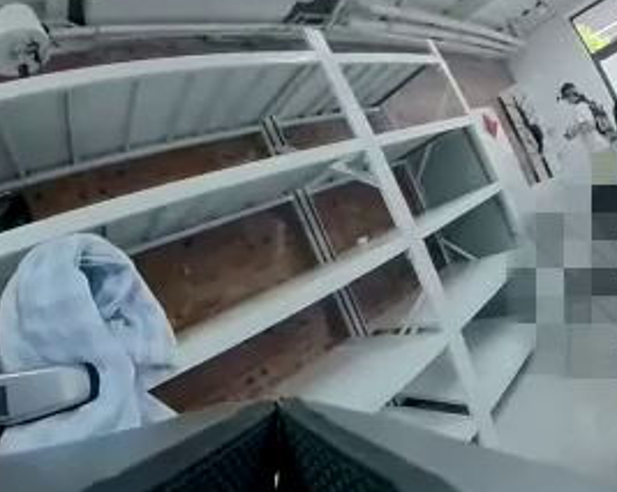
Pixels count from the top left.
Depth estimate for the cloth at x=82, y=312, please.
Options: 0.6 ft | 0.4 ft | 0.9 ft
0.6 ft
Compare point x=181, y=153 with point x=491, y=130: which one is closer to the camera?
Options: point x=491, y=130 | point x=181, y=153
point x=181, y=153
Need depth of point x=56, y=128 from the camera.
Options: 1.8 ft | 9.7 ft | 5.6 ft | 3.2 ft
3.2 ft
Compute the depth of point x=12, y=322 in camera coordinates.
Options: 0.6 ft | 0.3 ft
0.6 ft
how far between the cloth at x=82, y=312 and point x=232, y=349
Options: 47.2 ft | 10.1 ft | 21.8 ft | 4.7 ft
4.7 ft
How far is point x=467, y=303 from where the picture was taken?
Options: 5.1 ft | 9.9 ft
5.1 ft
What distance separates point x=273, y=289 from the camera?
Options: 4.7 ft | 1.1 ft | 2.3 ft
4.7 ft
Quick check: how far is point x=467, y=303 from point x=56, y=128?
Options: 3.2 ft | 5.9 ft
5.9 ft
